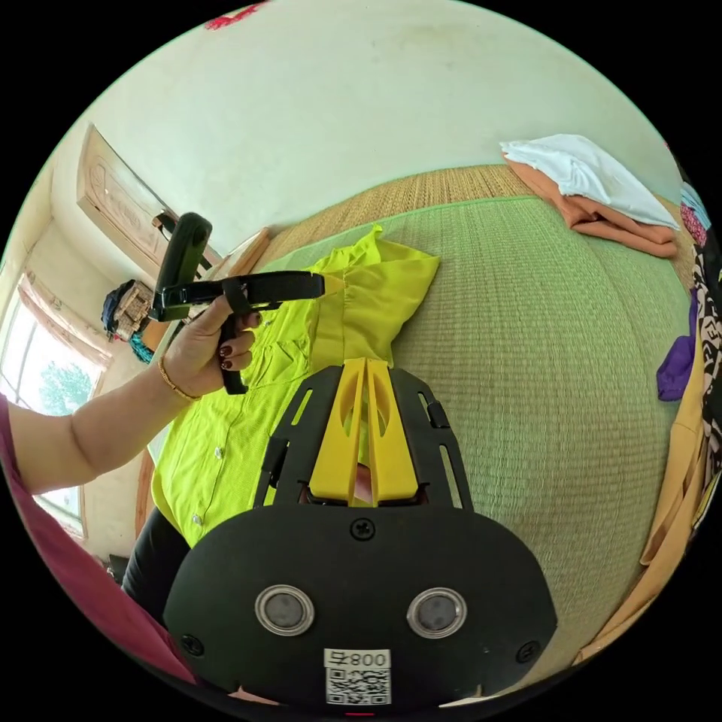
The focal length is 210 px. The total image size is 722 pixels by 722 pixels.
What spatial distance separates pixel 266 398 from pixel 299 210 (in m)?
0.721

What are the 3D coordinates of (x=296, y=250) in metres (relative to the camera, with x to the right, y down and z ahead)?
(-0.184, -0.323, 0.510)

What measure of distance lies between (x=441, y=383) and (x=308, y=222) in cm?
71.3

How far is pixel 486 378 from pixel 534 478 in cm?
9.3

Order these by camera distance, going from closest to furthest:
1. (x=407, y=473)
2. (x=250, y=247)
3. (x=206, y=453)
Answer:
(x=407, y=473), (x=206, y=453), (x=250, y=247)

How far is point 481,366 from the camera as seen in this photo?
0.568 feet

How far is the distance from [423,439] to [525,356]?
6.00 inches

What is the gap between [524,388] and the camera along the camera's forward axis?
0.146 meters

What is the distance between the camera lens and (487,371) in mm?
169

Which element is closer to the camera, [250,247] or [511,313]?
[511,313]

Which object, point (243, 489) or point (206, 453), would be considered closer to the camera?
point (243, 489)

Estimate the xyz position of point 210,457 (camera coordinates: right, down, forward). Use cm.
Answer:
(-25.9, 15.2, 28.2)

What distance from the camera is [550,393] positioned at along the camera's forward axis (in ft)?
0.433

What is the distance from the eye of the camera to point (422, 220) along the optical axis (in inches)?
12.66

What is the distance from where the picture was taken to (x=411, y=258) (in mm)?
273

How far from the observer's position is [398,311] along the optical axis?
0.229 metres

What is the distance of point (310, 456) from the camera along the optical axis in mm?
68

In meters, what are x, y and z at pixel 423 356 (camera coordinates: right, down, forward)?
(0.061, -0.011, 0.206)

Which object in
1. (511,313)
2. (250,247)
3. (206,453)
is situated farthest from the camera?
(250,247)

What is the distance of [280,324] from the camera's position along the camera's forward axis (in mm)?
350

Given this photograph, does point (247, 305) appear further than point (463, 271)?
No

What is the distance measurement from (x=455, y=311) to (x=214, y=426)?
417 millimetres

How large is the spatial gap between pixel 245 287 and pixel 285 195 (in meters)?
0.726
